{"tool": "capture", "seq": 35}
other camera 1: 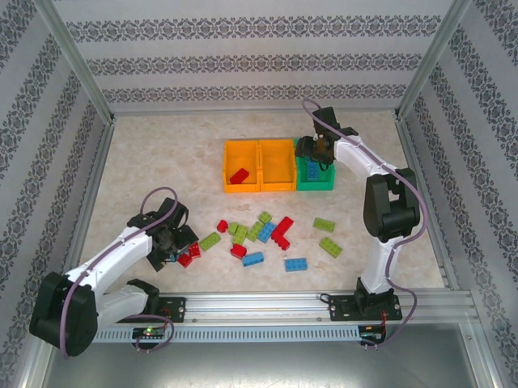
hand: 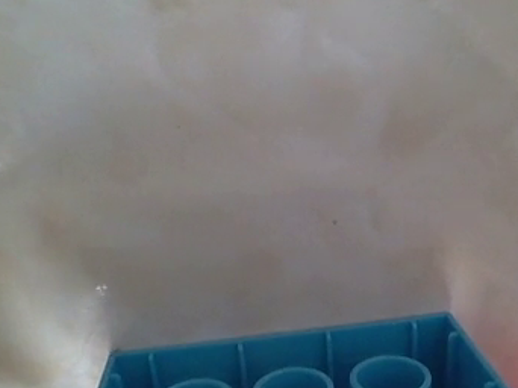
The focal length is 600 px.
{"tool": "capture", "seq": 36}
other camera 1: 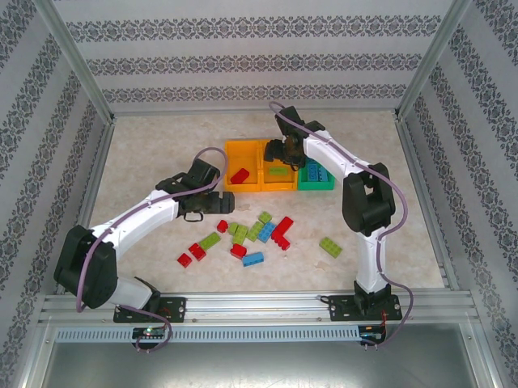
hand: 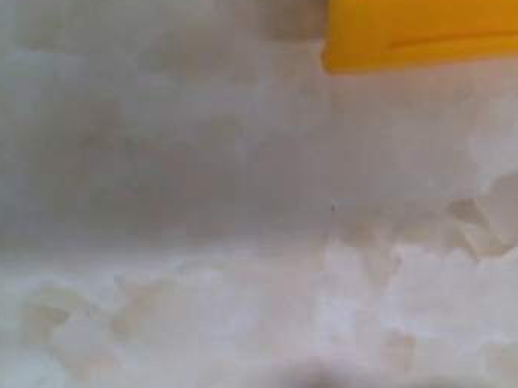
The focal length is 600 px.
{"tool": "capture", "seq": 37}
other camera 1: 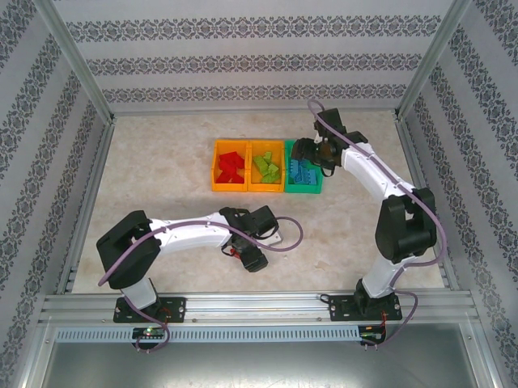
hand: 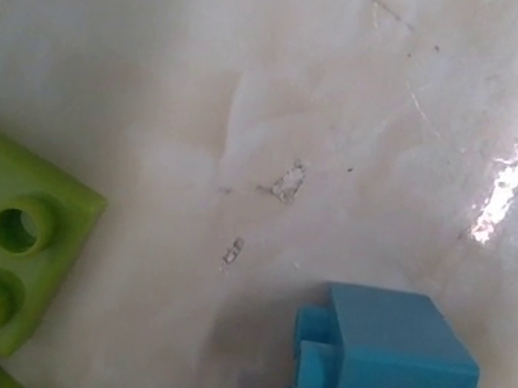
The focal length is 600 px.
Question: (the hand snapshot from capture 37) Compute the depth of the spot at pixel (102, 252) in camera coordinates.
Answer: 110 mm.

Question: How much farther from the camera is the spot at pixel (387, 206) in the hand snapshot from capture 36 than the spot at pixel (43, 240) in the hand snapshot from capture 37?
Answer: 90 mm.

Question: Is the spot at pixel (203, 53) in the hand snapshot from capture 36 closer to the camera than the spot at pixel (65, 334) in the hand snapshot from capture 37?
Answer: No.

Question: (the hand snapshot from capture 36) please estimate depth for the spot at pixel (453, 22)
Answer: 156 mm.

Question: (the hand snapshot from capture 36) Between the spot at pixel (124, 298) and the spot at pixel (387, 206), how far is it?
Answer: 85 mm.

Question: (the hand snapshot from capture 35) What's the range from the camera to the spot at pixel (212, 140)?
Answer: 98 mm.

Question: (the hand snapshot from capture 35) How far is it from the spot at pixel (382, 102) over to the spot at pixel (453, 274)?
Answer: 34 mm.

